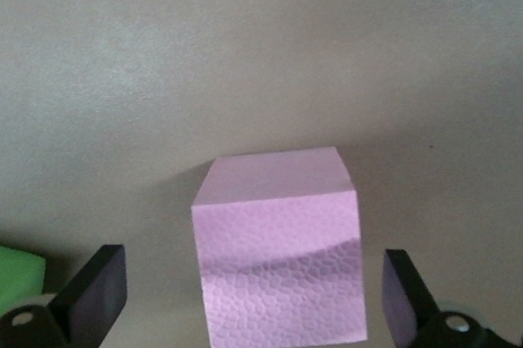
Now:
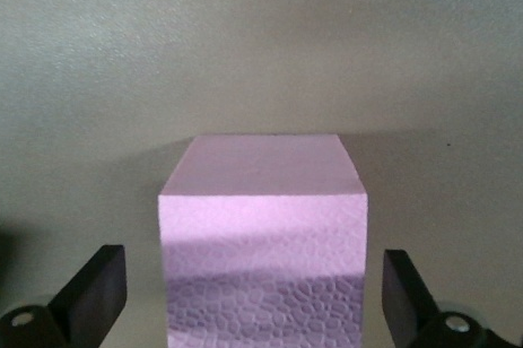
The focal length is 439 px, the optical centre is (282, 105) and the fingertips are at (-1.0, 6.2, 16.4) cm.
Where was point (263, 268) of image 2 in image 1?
[278, 258]
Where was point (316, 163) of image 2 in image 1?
[316, 171]
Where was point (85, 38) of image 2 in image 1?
[117, 86]
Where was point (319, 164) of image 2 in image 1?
[318, 171]
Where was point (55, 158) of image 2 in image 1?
[100, 188]
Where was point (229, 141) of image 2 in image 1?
[244, 160]
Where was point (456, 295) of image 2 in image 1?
[455, 292]
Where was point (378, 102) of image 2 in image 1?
[369, 114]
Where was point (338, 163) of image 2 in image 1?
[333, 168]
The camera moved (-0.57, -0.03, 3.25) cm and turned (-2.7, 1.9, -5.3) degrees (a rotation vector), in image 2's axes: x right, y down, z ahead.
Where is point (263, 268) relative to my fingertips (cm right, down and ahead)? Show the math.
In image 1: (278, 258)
Lens distortion: small
Corrected for the turn = (278, 258) rotated by (2.7, -1.9, 5.3) degrees = (251, 234)
Parallax in y = 234 - 268 = -34 px
Pixels from centre = 234 - 105 = 129 px
Depth = (focal length · move down - pixels from centre · move ahead) / parallax = (439 · (-0.03) - 129 · 3.25) / (-34) = (-13.17 - 419.25) / (-34) = -432.42 / (-34) = 12.7 cm
Right of the camera = (x - centre x) · depth / focal length = (263 - 282) · 12.7 / 439 = -0.5 cm
Down from the camera = (y - centre y) · depth / focal length = (268 - 105) · 12.7 / 439 = 4.7 cm
Offset = (right, down, depth) - fingertips = (-0.5, 4.7, 12.7) - (-1.0, 6.2, 16.4) = (0.5, -1.5, -3.7) cm
If I closed now, would that point be between the fingertips? maybe
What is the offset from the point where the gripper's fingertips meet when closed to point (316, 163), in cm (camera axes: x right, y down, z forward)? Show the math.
In image 1: (316, 171)
Lens distortion: small
Corrected for the turn = (316, 171) rotated by (2.7, -1.9, 5.3) degrees = (296, 152)
Parallax in x = 296 - 316 = -20 px
Pixels from centre = 296 - 282 = 14 px
Depth = (focal length · move right - pixels from centre · move ahead) / parallax = (439 · (-0.57) - 14 · 3.25) / (-20) = (-250.23 - 45.5) / (-20) = -295.73 / (-20) = 14.8 cm
Right of the camera = (x - centre x) · depth / focal length = (316 - 282) · 14.8 / 439 = 1.1 cm
Down from the camera = (y - centre y) · depth / focal length = (163 - 105) · 14.8 / 439 = 2.0 cm
Offset = (right, down, depth) - fingertips = (1.1, 2.0, 14.8) - (-1.0, 6.2, 16.4) = (2.1, -4.2, -1.6) cm
If I closed now, would that point be between the fingertips? no
